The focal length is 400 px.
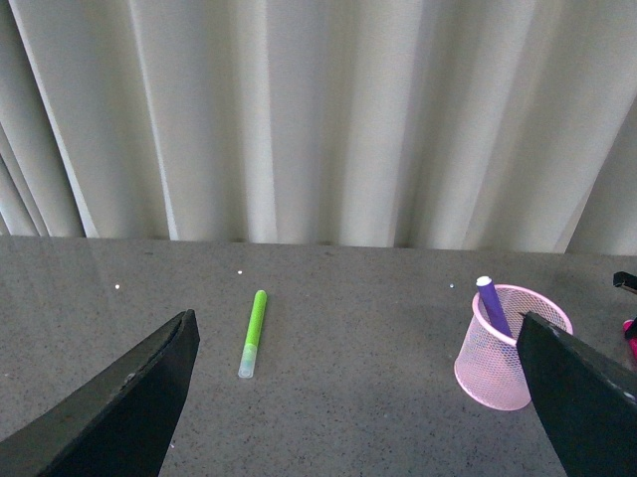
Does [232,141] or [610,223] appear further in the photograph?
[610,223]

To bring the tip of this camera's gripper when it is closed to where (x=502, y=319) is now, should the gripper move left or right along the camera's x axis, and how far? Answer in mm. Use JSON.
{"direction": "right", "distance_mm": 175}

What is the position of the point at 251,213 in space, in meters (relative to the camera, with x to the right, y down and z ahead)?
(-0.107, -0.050, 0.635)

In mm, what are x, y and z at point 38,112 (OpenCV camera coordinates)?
(-385, -181, 540)

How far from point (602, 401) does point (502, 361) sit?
0.329m

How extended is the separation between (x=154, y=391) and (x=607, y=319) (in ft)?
2.045

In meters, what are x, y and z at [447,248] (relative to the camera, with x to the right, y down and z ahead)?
(0.217, 0.008, 0.666)

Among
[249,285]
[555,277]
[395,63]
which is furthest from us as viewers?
[555,277]

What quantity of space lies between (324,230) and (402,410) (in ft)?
1.125

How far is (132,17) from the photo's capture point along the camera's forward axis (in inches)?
17.77

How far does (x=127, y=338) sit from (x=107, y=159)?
280 millimetres

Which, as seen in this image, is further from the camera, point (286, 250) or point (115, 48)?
point (286, 250)

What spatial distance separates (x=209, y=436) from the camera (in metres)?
0.364

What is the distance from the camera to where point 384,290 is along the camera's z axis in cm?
56.1

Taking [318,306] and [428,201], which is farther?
[428,201]

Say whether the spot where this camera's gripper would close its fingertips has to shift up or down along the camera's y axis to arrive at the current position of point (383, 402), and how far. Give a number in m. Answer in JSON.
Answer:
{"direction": "down", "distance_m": 0.141}

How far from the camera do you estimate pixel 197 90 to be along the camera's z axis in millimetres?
527

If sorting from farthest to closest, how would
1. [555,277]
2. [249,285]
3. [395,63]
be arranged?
[555,277]
[249,285]
[395,63]

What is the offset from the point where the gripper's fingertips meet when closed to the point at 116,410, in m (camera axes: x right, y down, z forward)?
(-0.043, 0.007, -0.035)

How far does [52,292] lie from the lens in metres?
0.527

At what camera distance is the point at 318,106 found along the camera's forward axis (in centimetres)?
54.3

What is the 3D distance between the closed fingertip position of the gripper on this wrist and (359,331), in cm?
40.0

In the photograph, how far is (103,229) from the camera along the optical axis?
63.3cm

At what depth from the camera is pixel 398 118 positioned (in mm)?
533

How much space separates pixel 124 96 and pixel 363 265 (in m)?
0.421

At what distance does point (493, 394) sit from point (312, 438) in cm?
18.6

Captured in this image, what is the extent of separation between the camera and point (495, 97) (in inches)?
20.46
